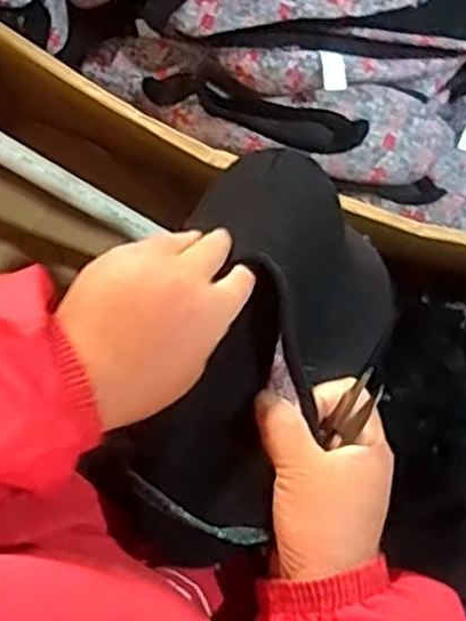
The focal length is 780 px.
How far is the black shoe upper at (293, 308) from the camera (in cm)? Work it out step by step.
Edge pixels: (321, 169), (162, 561)
Physical size ≈ 25.0 cm
Size in the image = √((321 − 162)² + (561 − 169)²) = 423 px
Depth = focal length × physical size / size in the image = 780 × 25.0 / 423 = 46.1 cm
